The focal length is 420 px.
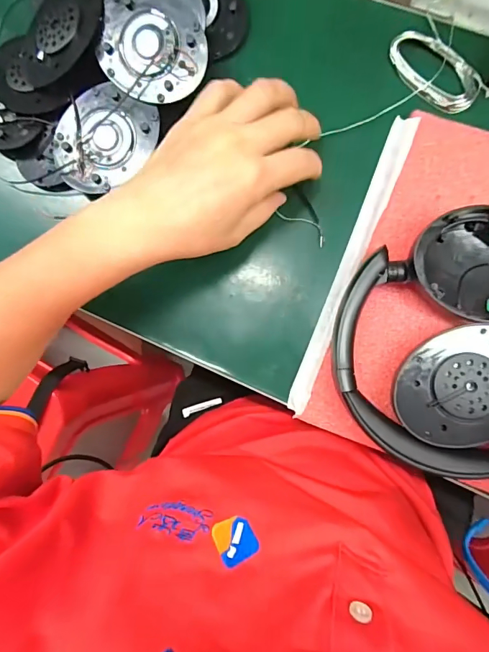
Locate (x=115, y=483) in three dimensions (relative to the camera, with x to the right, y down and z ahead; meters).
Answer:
(-0.085, 0.104, 0.266)

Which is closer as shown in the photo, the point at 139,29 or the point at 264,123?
the point at 264,123

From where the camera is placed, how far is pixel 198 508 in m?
0.251

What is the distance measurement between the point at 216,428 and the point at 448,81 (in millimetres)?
341

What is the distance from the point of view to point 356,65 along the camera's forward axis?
321 millimetres

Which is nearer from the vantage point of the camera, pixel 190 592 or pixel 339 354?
pixel 190 592

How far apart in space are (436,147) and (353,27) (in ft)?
0.359

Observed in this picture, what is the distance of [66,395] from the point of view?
62.2cm

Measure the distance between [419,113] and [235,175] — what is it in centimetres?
15.9

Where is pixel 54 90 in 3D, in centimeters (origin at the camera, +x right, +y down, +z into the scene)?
(-14.4, -17.7, 31.0)

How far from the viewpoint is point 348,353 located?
28.3 centimetres

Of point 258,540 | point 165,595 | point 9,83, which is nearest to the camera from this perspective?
point 165,595

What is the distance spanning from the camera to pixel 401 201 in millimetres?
307

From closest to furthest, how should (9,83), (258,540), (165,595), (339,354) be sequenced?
(165,595) → (258,540) → (339,354) → (9,83)

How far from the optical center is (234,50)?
1.052 feet

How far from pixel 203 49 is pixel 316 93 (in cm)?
9.0

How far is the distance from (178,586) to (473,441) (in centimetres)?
19.8

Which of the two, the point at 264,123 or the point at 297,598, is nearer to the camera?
the point at 297,598

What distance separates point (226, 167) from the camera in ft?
0.778

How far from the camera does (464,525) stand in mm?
528

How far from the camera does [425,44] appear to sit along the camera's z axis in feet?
1.011

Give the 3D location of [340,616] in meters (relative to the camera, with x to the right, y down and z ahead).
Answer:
(0.049, 0.152, 0.217)

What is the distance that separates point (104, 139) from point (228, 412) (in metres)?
0.292
